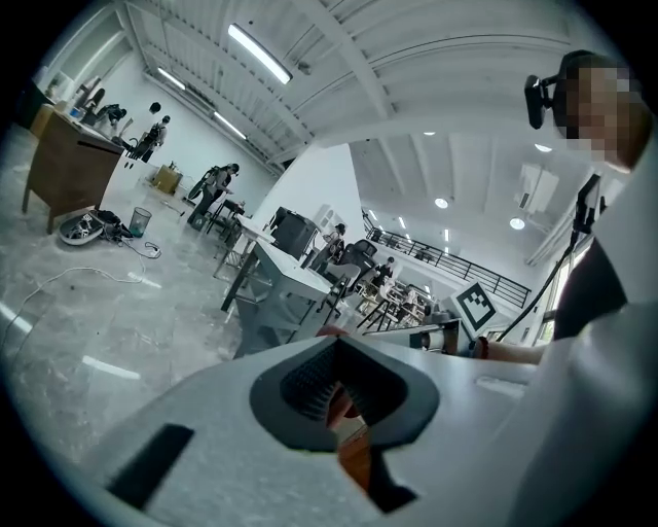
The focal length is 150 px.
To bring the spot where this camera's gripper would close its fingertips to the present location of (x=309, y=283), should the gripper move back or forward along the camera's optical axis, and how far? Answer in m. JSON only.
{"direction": "forward", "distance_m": 0.878}

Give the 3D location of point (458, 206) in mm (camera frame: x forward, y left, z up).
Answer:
(5196, -5058, 2140)

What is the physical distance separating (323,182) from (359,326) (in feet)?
10.956

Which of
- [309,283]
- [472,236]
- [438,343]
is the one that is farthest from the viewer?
[472,236]

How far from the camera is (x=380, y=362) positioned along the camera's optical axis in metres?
0.072

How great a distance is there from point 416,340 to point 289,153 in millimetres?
4450

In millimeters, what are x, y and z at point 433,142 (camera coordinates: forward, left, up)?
(3993, -3348, 3946)

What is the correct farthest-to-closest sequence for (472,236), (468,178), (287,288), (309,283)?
(472,236)
(468,178)
(309,283)
(287,288)

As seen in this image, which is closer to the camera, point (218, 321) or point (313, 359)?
point (313, 359)

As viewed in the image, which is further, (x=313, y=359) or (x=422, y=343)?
(x=422, y=343)

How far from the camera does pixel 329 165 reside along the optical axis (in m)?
3.556

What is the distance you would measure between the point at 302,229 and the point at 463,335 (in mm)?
2529

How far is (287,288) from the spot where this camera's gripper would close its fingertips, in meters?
0.804

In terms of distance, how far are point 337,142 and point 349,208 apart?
2.496 meters

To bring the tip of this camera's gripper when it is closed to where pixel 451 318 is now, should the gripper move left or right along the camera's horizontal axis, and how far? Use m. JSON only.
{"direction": "right", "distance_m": 0.150}

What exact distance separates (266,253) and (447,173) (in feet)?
22.248

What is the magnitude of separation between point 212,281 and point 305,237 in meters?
1.574

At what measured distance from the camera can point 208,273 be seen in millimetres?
1608

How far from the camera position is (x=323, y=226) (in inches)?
160.96

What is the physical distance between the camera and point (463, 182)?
14.535 ft

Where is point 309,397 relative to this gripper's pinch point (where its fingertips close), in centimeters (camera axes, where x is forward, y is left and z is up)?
(-4.0, 2.2, -2.6)

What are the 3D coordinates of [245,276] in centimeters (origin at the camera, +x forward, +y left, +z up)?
(130.4, 82.5, -16.5)

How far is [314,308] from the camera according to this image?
1.063 metres

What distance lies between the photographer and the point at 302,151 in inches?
98.68

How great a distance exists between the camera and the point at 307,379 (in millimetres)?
71

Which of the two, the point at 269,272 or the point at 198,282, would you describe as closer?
the point at 269,272

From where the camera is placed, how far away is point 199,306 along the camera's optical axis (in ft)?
3.520
